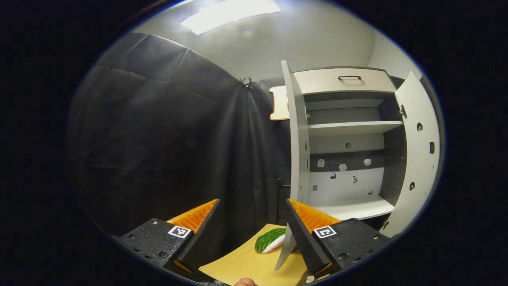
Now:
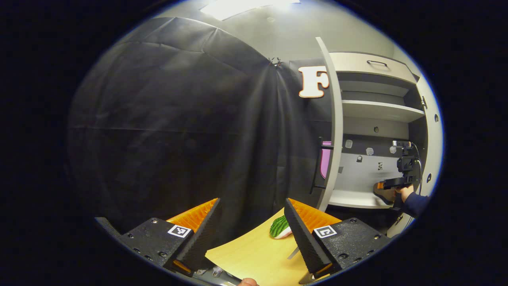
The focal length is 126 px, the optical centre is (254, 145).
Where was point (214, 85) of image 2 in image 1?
[182, 117]
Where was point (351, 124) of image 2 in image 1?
[321, 144]
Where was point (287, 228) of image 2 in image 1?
[271, 244]
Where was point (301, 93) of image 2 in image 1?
[272, 116]
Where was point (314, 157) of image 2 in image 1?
[288, 177]
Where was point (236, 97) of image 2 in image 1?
[205, 128]
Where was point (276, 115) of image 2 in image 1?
[248, 139]
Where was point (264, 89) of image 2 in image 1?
[234, 114]
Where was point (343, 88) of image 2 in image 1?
[313, 108]
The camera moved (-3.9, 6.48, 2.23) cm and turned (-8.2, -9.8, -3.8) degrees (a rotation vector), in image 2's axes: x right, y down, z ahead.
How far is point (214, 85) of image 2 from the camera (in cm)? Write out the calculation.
In image 1: (182, 117)
Lens distortion: too large to triangulate
Depth: about 42.5 cm
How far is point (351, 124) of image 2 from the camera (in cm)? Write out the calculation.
In image 1: (321, 144)
Lens distortion: too large to triangulate
Depth: about 54.1 cm
